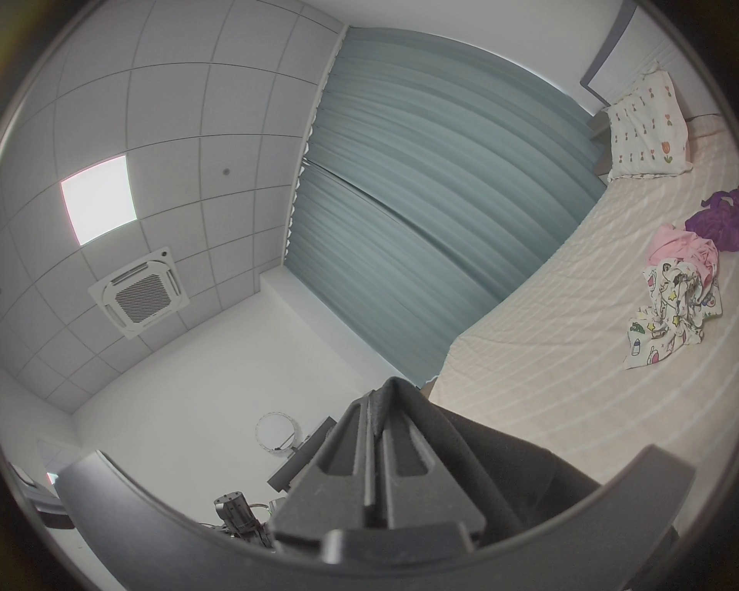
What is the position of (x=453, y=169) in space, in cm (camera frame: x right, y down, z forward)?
(66.0, -99.0, 132.7)

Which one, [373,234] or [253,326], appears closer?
[373,234]

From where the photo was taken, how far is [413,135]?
134.7cm

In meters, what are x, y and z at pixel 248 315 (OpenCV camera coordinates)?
(-1.864, 0.304, 2.789)

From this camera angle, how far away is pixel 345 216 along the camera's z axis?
2.110m

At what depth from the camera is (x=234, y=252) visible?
7.323 feet

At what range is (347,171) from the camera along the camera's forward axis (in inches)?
72.03

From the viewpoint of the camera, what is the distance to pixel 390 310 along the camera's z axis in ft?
7.757

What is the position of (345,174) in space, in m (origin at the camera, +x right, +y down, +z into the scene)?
(-0.237, -1.255, 1.857)

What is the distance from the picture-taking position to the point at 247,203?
193.1 centimetres

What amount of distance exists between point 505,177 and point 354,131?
141.3 centimetres

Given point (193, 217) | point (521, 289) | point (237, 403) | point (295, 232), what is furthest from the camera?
point (295, 232)

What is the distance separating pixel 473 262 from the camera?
62.21 inches

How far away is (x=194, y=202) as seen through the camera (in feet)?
4.591

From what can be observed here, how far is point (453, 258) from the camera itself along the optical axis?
1.668m

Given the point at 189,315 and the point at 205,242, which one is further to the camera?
the point at 189,315

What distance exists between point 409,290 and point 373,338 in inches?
39.57

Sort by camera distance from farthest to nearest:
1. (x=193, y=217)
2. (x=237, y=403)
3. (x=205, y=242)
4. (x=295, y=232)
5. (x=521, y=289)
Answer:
(x=295, y=232) > (x=237, y=403) > (x=205, y=242) > (x=193, y=217) > (x=521, y=289)

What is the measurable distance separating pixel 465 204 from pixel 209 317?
11.567 feet

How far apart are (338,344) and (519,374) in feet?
7.665

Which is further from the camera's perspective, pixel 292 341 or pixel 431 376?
pixel 292 341

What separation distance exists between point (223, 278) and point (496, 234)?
3.143 m

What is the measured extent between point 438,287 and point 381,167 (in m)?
1.248
